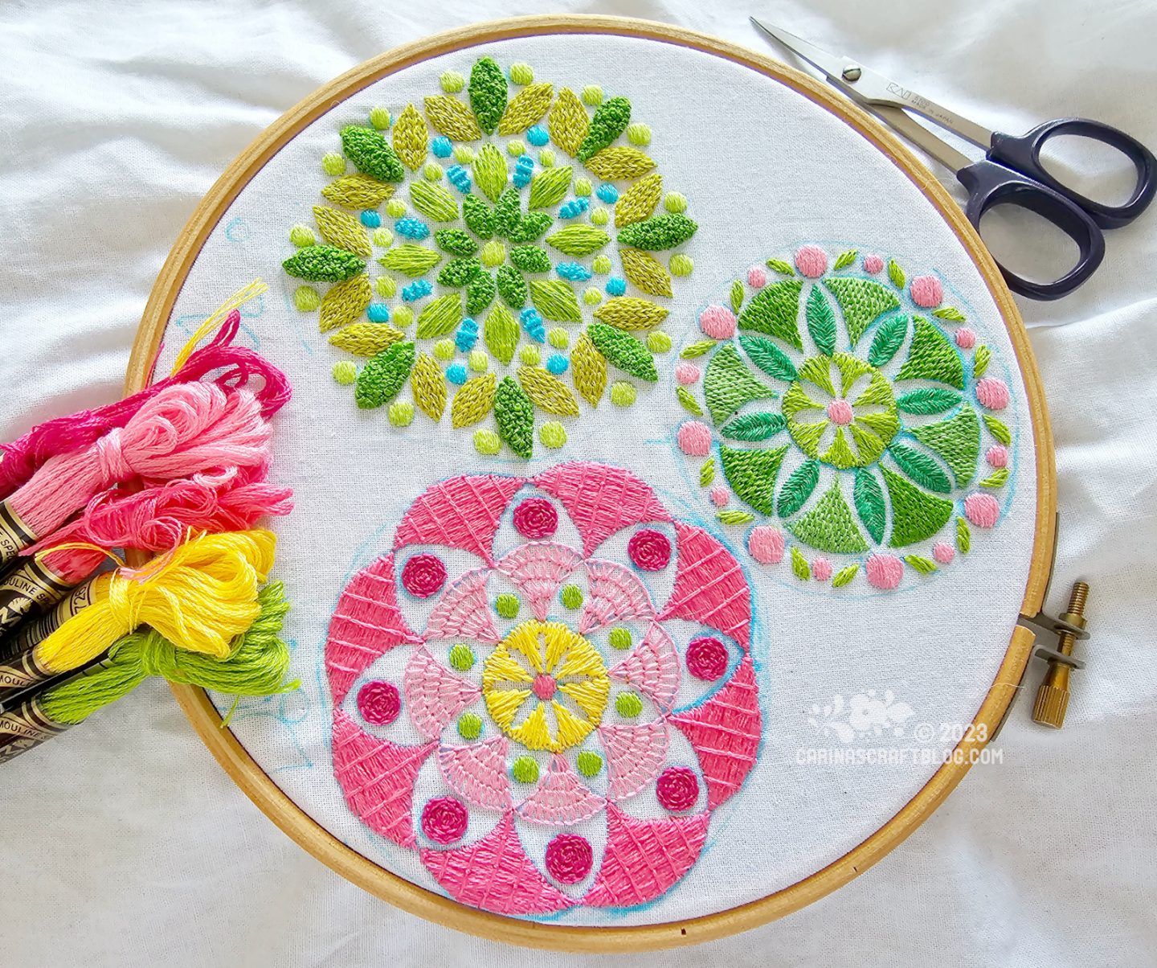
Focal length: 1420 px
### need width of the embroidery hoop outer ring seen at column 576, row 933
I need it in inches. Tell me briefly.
Best guess: 8.1 in.

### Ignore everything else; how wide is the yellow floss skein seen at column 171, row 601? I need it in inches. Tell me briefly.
0.8 in, roughly.

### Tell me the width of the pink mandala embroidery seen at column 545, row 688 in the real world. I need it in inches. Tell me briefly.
roughly 3.8 in

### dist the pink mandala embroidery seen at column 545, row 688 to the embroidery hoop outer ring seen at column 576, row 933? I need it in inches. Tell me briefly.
Best guess: 2.1 in.

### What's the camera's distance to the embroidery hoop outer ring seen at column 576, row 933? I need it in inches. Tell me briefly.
11.9 in or so.

